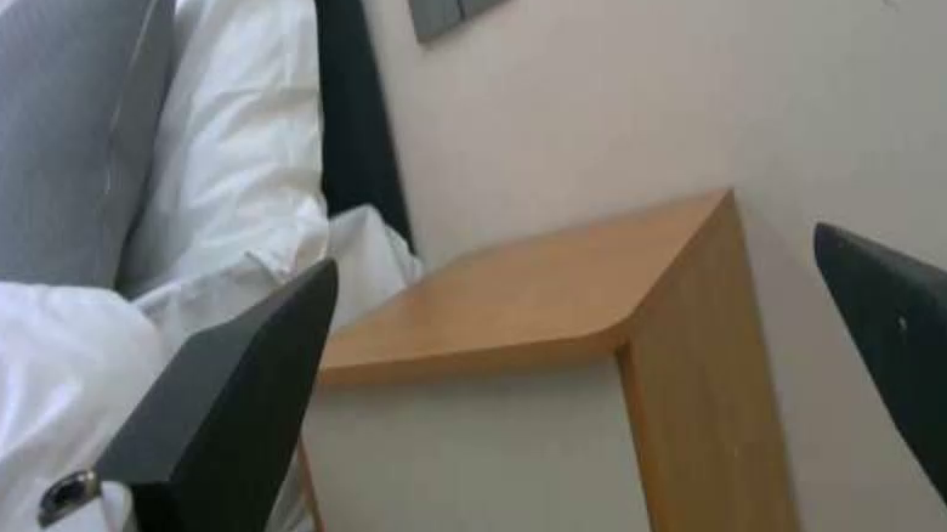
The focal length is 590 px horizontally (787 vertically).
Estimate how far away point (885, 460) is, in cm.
63.0
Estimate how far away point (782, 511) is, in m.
0.644
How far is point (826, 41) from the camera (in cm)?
59.1
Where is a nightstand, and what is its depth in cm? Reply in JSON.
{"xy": [549, 425], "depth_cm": 43.0}
